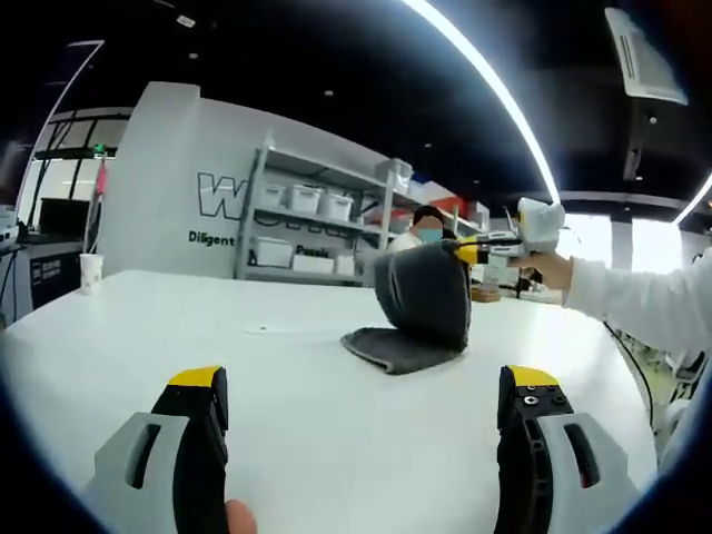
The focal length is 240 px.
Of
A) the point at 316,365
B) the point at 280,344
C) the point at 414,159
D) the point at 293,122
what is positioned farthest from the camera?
the point at 414,159

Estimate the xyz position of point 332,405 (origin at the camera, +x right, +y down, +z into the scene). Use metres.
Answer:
(-0.028, 0.137, 0.201)

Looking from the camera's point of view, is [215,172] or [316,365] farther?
[215,172]

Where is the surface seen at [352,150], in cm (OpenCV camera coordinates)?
(-12.4, -166.5, 312.9)

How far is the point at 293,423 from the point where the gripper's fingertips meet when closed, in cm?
10.6

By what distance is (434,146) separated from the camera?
3069 millimetres

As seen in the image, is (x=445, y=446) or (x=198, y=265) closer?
(x=445, y=446)

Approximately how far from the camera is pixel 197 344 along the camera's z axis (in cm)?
25.9

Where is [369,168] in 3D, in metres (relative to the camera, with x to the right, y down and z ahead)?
(0.139, -1.465, 3.343)

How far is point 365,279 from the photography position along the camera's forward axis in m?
1.849

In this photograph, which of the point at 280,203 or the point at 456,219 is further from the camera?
the point at 456,219

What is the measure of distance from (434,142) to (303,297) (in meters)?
3.186

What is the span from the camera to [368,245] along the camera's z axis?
10.947 ft

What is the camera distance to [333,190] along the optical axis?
118.91 inches

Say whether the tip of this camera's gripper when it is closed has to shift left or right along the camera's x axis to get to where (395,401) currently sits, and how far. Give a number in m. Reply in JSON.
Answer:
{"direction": "right", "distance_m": 0.040}

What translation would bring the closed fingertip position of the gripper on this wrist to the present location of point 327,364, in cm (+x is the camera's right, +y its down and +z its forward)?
(-4.2, 8.2, 17.4)

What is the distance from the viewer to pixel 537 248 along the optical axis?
0.890ft

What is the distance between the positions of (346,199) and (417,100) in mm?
1421

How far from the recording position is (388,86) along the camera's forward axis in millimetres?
1920

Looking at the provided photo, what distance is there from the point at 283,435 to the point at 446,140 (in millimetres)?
3557

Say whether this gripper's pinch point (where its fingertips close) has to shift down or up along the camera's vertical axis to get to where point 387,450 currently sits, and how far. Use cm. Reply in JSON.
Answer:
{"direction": "down", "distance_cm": 9.3}

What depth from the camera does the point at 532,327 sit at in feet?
2.009

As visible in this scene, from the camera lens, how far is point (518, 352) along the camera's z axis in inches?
15.24

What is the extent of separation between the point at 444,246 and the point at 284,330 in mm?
319

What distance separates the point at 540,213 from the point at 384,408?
1.053 feet

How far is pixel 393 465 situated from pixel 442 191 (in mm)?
5099

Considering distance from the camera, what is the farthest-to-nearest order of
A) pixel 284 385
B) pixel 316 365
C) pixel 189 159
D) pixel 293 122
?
pixel 293 122
pixel 189 159
pixel 316 365
pixel 284 385
